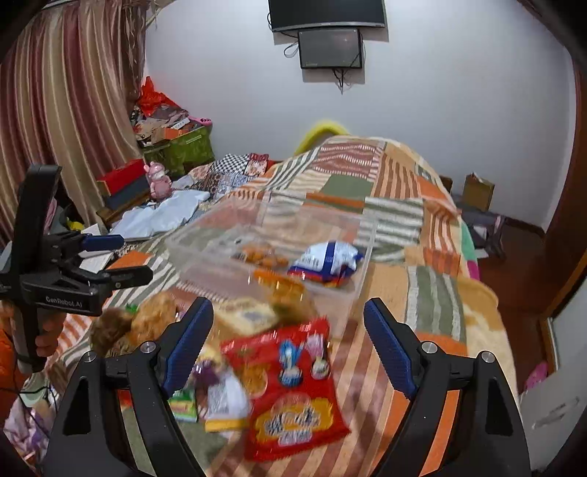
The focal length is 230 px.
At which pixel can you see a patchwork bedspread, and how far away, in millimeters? (433,292), 257 mm
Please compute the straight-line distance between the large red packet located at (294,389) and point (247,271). Best guess: 126 mm.
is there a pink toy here Yes
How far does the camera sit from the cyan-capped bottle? I can't answer that: there isn't a cyan-capped bottle in the photo.
